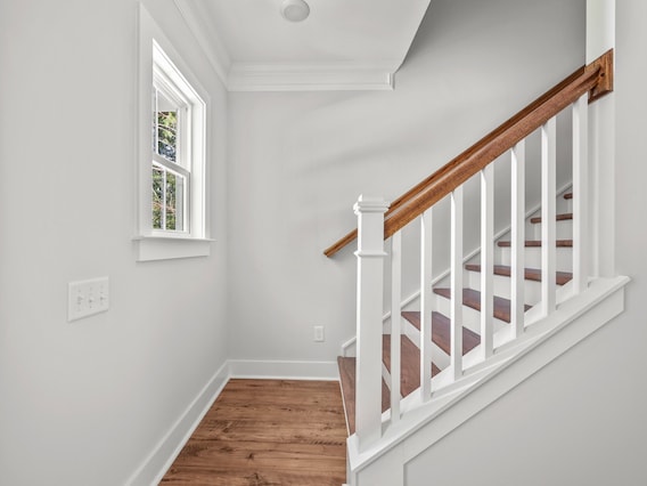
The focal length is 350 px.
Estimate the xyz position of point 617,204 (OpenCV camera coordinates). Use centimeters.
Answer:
(105, -14, 129)

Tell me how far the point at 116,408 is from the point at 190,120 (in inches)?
63.0

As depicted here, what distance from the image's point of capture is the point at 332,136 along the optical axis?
8.46 ft

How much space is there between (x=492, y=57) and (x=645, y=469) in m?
2.52

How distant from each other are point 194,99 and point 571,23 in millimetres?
2724

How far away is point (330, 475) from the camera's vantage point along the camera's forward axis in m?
1.52

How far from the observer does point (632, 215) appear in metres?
1.30

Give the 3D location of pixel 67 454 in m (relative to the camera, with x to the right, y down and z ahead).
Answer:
(-0.73, 0.60, 0.96)

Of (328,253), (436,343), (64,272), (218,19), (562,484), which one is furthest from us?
(328,253)

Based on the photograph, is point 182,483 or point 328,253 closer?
point 182,483

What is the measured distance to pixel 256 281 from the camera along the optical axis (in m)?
2.60

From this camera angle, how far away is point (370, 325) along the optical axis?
126 cm

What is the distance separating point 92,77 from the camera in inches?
41.3

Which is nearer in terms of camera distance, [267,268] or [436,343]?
[436,343]

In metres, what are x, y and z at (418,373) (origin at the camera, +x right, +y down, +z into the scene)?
(0.48, 0.66, 1.78)

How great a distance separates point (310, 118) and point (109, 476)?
231 cm

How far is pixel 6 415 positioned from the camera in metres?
0.77

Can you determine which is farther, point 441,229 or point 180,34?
point 441,229

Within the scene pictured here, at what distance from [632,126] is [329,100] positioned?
178cm

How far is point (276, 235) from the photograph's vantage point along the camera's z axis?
2.59m

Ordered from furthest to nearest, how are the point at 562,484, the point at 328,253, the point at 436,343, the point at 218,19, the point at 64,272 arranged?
the point at 328,253 → the point at 218,19 → the point at 436,343 → the point at 562,484 → the point at 64,272

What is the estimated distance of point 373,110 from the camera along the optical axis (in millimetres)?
2579

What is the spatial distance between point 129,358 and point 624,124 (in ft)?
6.52
